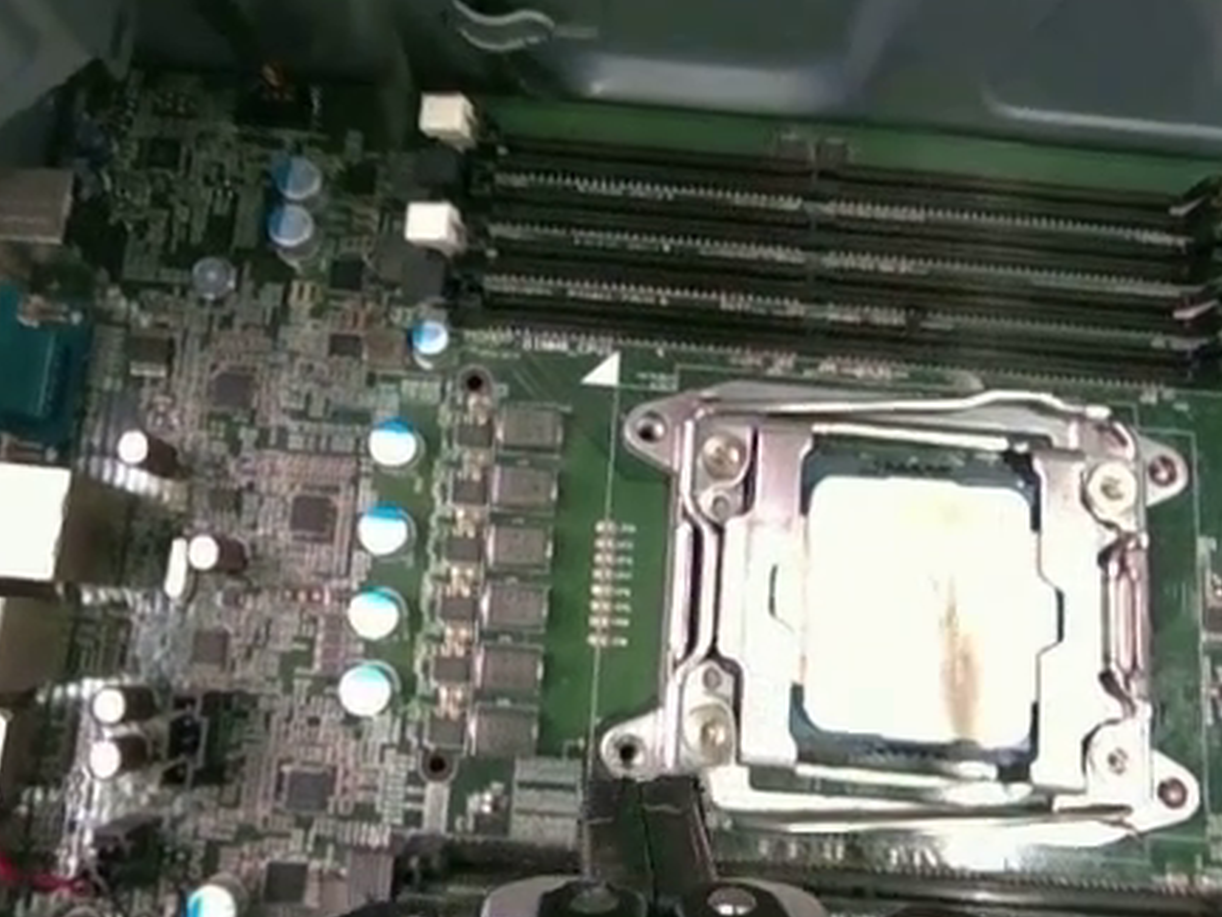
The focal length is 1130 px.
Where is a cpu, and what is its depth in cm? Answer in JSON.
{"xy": [917, 609], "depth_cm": 19.2}
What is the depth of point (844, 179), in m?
0.213
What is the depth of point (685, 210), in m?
0.210
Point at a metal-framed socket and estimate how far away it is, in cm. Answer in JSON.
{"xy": [705, 629], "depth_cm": 19.3}
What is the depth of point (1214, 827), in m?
0.194
